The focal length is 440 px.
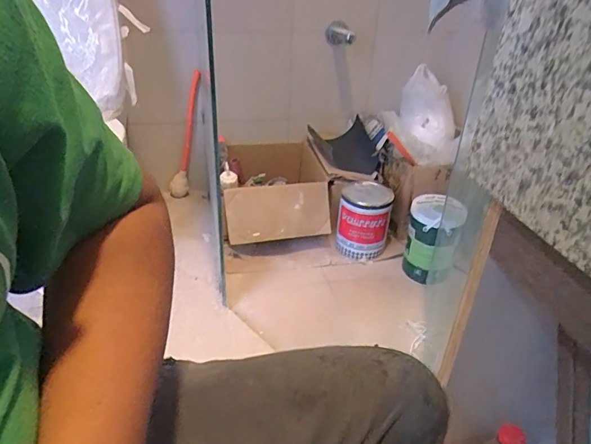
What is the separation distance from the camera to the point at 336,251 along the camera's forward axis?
1.44 m

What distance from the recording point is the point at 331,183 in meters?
1.42

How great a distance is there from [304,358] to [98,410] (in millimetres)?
226

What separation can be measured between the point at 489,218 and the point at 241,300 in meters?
0.89

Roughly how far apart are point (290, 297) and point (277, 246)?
200 millimetres

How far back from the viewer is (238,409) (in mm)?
375

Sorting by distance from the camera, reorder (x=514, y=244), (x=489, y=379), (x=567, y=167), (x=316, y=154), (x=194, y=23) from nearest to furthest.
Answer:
(x=567, y=167)
(x=514, y=244)
(x=489, y=379)
(x=194, y=23)
(x=316, y=154)

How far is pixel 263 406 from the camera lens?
37.8 centimetres

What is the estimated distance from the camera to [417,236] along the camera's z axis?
1229mm

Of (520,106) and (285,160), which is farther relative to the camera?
(285,160)

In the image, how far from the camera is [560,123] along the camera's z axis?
0.999 ft

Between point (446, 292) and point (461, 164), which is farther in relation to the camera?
point (461, 164)

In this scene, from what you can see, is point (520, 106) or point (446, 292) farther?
point (446, 292)

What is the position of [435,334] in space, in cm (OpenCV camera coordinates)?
(35.4, 28.6, 112.5)

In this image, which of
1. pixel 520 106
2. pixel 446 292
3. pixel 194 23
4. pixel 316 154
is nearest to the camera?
pixel 520 106

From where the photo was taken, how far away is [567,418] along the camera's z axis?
0.47m

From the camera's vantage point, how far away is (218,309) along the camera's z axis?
1.17 metres

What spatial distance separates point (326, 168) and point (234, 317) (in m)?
0.58

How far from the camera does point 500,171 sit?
1.203 ft

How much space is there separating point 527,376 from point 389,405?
1.131 ft

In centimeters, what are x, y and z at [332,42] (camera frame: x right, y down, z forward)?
(12.4, -59.2, 146.8)

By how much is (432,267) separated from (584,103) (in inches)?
41.52

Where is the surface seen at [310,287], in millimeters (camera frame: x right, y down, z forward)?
(44, 193, 1311)
